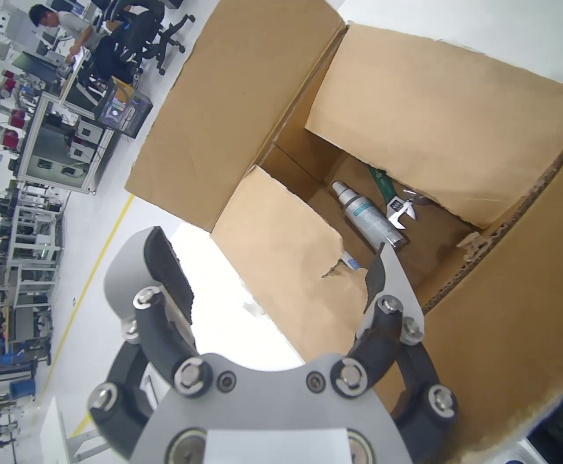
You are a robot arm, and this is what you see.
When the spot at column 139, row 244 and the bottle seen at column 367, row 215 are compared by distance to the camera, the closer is the spot at column 139, row 244.
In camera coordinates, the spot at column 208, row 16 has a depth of 1921 millimeters.
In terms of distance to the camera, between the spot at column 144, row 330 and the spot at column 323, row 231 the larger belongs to the spot at column 323, row 231.
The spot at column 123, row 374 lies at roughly 70 millimeters from the camera.
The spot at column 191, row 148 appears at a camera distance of 267 millimeters.
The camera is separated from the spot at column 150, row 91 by 2362 millimeters.
